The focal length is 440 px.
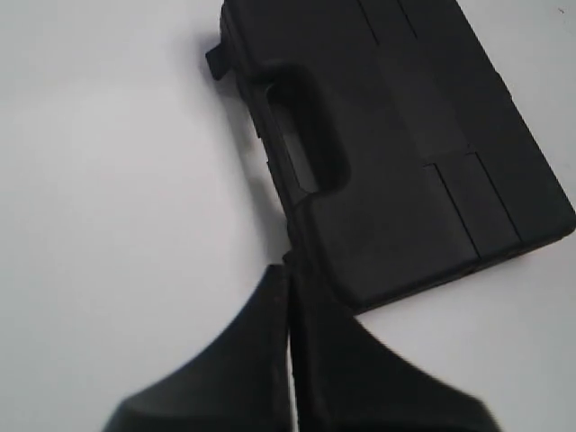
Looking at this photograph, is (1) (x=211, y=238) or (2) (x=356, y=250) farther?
(1) (x=211, y=238)

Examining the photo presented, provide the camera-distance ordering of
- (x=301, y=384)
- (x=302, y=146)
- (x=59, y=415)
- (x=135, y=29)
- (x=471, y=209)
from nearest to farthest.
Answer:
(x=301, y=384)
(x=59, y=415)
(x=471, y=209)
(x=302, y=146)
(x=135, y=29)

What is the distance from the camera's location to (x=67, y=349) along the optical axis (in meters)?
0.292

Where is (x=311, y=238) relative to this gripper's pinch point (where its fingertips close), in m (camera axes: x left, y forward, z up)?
(-0.015, 0.176, 0.003)

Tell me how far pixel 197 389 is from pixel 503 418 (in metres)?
0.347

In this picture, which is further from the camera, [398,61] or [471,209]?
[398,61]

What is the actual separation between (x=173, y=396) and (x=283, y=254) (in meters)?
0.286

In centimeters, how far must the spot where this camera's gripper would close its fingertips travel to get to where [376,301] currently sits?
17.8

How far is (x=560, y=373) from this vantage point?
34.8 cm

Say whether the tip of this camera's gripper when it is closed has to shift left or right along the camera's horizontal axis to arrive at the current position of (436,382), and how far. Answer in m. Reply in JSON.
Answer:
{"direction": "right", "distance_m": 0.020}

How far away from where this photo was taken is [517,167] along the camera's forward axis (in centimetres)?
33.9

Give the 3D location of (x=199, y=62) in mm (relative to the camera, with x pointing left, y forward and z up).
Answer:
(76, 391, 117)

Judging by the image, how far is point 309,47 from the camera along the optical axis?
34.8 cm

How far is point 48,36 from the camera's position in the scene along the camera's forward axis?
0.370 metres

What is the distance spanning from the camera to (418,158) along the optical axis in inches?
12.86

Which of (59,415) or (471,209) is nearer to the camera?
(59,415)

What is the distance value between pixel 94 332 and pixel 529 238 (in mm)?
308

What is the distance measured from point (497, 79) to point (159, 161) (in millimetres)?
282

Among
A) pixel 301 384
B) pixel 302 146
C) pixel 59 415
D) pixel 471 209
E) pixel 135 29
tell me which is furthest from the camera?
pixel 135 29

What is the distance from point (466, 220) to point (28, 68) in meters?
0.356

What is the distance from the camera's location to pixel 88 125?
0.349 meters

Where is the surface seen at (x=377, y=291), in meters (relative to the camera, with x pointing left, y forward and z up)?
(-0.058, 0.285, -0.061)

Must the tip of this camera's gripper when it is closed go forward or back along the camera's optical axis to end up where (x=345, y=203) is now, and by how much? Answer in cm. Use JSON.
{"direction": "forward", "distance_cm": 18.3}

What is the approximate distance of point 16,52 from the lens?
35.9 centimetres

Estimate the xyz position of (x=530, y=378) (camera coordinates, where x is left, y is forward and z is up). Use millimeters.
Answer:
(-187, 342, -140)

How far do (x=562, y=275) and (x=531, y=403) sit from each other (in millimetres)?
110

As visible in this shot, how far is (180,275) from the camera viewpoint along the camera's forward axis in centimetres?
32.2
